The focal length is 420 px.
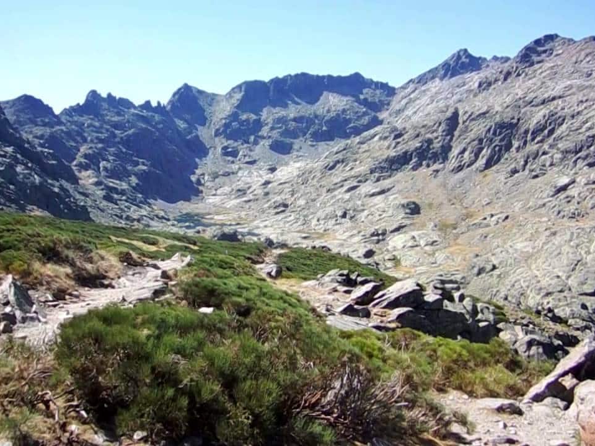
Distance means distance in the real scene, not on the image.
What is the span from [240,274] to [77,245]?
11.0 meters

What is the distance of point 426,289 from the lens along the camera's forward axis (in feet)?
101

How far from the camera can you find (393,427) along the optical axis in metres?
7.17

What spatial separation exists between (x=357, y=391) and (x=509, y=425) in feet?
15.7

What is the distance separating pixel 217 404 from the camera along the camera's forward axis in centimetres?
537

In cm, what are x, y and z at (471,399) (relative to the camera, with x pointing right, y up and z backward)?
(453, -464, -1130)

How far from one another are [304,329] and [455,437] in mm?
3554

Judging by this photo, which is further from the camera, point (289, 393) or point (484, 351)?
point (484, 351)

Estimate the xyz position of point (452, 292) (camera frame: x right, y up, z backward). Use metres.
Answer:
(12.81, -5.75, -35.70)

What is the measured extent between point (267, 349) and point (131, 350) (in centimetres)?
214

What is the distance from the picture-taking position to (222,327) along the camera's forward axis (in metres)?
7.57

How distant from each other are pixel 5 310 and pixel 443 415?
10.7 m

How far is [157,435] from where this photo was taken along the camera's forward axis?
499 cm

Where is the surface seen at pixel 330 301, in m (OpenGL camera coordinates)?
(1.96, -4.87, -26.08)

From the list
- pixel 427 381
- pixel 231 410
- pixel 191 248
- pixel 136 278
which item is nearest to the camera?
pixel 231 410

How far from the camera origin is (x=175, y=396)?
5.25 m

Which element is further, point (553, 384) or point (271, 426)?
point (553, 384)

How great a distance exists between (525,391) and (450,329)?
1149cm

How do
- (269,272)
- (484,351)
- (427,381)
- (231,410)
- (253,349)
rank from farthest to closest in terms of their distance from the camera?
(269,272)
(484,351)
(427,381)
(253,349)
(231,410)

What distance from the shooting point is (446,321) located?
79.6ft

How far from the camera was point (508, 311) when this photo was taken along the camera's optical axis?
130 feet

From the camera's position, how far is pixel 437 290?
29123 mm
